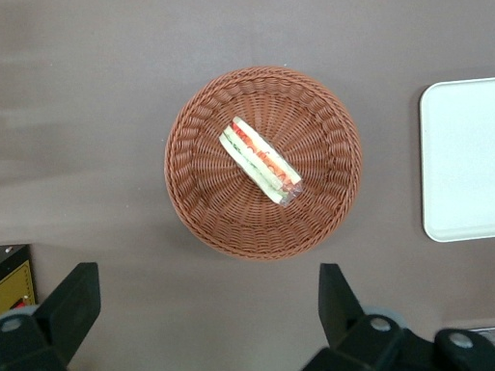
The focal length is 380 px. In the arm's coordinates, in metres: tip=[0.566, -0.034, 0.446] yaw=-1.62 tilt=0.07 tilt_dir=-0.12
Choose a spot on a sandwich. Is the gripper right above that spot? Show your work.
Sandwich: at (259, 162)
Going straight down, the gripper lands at: (229, 156)
Offset right in the image ≈ 0.042 m
Offset up in the image ≈ 0.000 m
Image right, in the arm's axes = (cos(yaw), sin(yaw)) = (cos(-1.62), sin(-1.62)) = (-0.049, -0.999)
Image up, in the arm's axes = (-sin(yaw), cos(yaw)) = (0.999, -0.049)
Move = offset right × image right + offset up × image up = 0.042 × (-0.049, -0.999) + 0.000 × (0.999, -0.049) = (-0.002, -0.042) m
Target = tip + move = (0.566, -0.034) + (-0.002, -0.042) = (0.564, -0.076) m
Distance to move = √((-0.002)² + (-0.042)²) = 0.042 m
Lined up (within 0.02 m)? 0.042 ≥ 0.02, so no
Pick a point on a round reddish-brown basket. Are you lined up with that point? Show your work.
Round reddish-brown basket: at (190, 193)
Going straight down, the gripper lands at: (229, 156)
Offset right in the image ≈ -0.061 m
Offset up in the image ≈ -0.056 m
Image right, in the arm's axes = (cos(yaw), sin(yaw)) = (cos(-1.62), sin(-1.62)) = (-0.049, -0.999)
Image up, in the arm's axes = (-sin(yaw), cos(yaw)) = (0.999, -0.049)
Move = offset right × image right + offset up × image up = -0.061 × (-0.049, -0.999) + (-0.056) × (0.999, -0.049) = (-0.053, 0.064) m
Target = tip + move = (0.566, -0.034) + (-0.053, 0.064) = (0.513, 0.030) m
Distance to move = √((-0.053)² + 0.064²) = 0.083 m
Lined up (within 0.02 m)? 0.083 ≥ 0.02, so no
